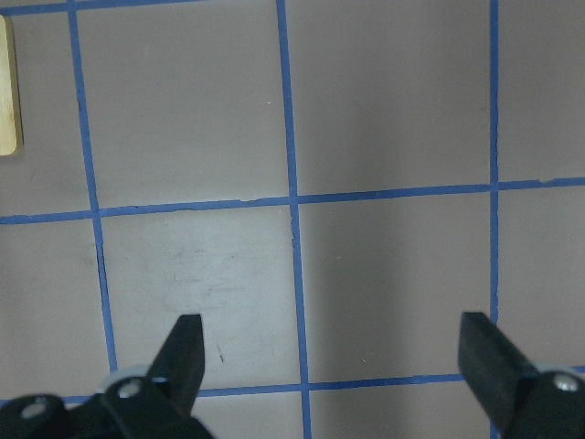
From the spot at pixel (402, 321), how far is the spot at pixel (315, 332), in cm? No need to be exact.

11 cm

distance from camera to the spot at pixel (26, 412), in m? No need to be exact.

0.09 m

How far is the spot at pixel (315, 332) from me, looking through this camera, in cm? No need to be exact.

52 cm

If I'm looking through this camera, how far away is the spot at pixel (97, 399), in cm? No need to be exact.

10 cm

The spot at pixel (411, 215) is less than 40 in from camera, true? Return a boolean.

true

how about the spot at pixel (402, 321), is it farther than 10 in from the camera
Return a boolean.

true

